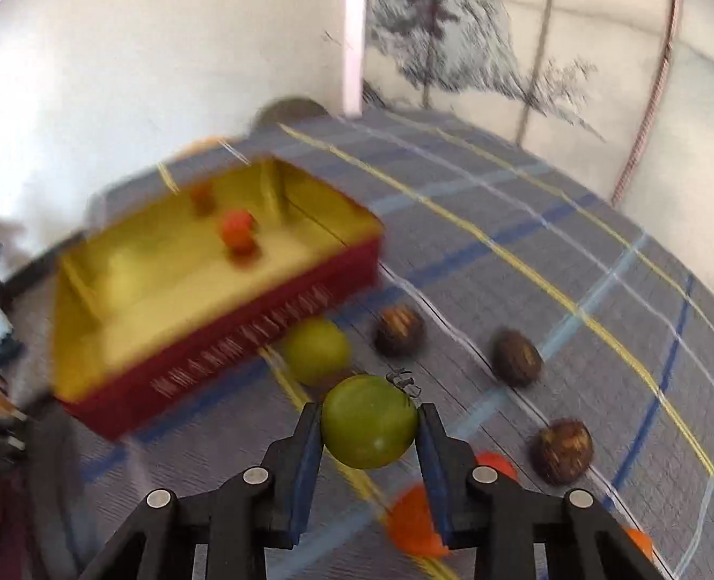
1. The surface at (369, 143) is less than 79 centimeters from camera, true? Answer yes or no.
yes
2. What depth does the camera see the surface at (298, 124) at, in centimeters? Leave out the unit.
54.8
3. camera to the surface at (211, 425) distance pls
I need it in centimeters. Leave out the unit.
16.6
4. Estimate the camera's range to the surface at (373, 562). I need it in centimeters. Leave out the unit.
11.6
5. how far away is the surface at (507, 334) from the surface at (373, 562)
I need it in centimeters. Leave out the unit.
15.0
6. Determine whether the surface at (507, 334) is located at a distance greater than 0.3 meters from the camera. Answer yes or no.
no
